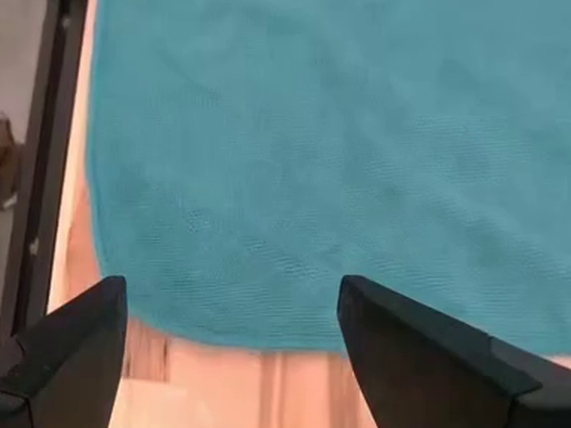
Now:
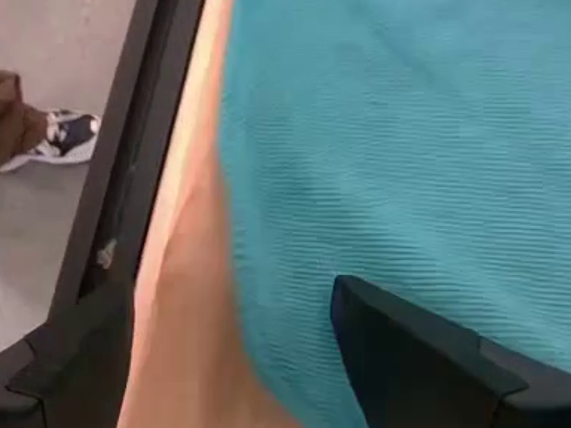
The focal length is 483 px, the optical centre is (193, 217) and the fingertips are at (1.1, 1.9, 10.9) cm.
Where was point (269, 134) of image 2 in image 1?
[120, 150]
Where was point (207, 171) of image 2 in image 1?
[87, 178]
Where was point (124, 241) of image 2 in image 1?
[43, 235]
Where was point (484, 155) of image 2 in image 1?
[259, 154]
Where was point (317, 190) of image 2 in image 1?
[152, 183]
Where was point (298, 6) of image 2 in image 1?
[132, 64]
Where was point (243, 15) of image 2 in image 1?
[98, 75]
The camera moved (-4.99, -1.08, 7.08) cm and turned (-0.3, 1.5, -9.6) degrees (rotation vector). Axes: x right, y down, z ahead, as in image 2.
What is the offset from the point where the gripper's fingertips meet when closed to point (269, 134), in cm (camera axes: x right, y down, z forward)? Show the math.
Match in image 1: (120, 150)
Lens distortion: small
Without the rotation = (120, 150) rotated by (0.3, -1.5, 9.6) degrees = (119, 135)
Disparity in x = 119 - 269 = -150 px
Pixels from centre = 119 - 193 = -74 px
Depth = (focal length · move right - pixels from centre · move ahead) / disparity = (483 · (-4.99) - (-74) · 7.08) / (-150) = (-2410.17 - (-523.92)) / (-150) = -1886.25 / (-150) = 12.6 cm
Right of the camera = (x - centre x) · depth / focal length = (269 - 193) · 12.6 / 483 = 2.0 cm
Down from the camera = (y - centre y) · depth / focal length = (134 - 217) · 12.6 / 483 = -2.2 cm
From the fingertips = (right, down, depth) - fingertips = (2.0, -2.2, 12.6) - (1.1, 1.9, 10.9) = (0.9, -4.1, 1.7) cm
Would the fingertips close on that exact spot? no
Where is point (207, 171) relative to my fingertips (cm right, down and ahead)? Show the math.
Match in image 1: (87, 178)
Lens distortion: small
Without the rotation = (87, 178) rotated by (0.3, -1.5, 9.6) degrees = (82, 157)
Disparity in x = 82 - 207 = -125 px
Pixels from centre = 82 - 193 = -111 px
Depth = (focal length · move right - pixels from centre · move ahead) / disparity = (483 · (-4.99) - (-111) · 7.08) / (-125) = (-2410.17 - (-785.88)) / (-125) = -1624.29 / (-125) = 13.0 cm
Right of the camera = (x - centre x) · depth / focal length = (207 - 193) · 13.0 / 483 = 0.4 cm
Down from the camera = (y - centre y) · depth / focal length = (171 - 217) · 13.0 / 483 = -1.2 cm
From the fingertips = (right, down, depth) - fingertips = (0.4, -1.2, 13.0) - (1.1, 1.9, 10.9) = (-0.7, -3.1, 2.1) cm
Would the fingertips close on that exact spot? no
